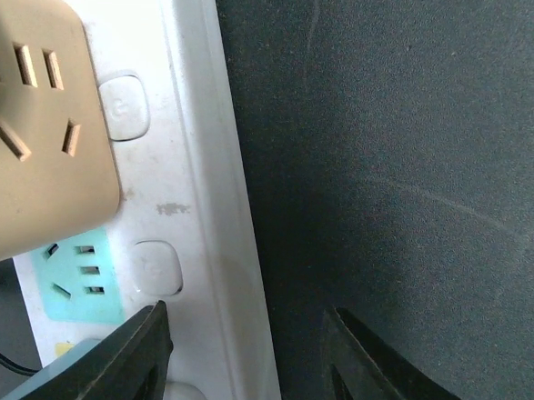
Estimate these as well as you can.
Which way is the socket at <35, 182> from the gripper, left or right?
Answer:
Pretty sure it's left.
